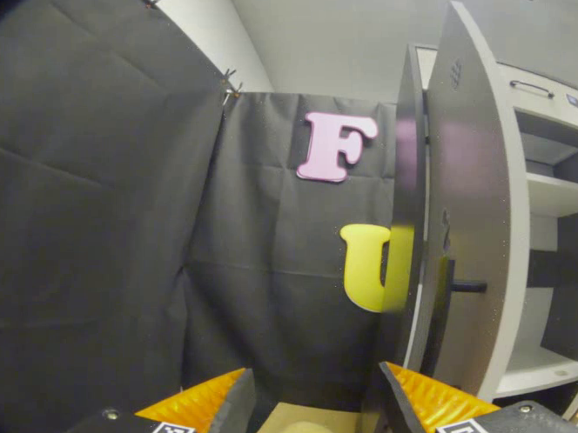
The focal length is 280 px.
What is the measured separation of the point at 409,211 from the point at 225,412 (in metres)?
0.430

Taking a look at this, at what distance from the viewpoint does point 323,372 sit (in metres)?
0.774

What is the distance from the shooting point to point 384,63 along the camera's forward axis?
191.5 cm

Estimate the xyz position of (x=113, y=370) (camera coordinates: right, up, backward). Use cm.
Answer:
(-47.3, -44.4, -51.2)

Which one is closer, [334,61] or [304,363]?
[304,363]

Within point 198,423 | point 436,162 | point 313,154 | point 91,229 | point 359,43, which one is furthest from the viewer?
point 359,43

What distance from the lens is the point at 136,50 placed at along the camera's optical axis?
598 millimetres

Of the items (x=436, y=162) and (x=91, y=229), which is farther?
(x=91, y=229)

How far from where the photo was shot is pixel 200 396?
0.105m

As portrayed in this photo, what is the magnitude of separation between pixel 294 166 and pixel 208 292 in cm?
57.7

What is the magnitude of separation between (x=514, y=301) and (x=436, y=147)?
0.993 ft

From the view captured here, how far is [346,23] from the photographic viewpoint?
1546mm

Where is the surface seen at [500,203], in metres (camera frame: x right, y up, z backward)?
(0.152, 0.014, -0.159)

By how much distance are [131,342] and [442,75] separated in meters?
0.945

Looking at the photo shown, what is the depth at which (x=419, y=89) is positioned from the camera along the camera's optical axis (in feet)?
1.396

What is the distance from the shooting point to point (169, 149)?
2.645 ft

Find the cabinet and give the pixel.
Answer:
[564,198]

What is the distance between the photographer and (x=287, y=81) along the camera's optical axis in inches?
95.19
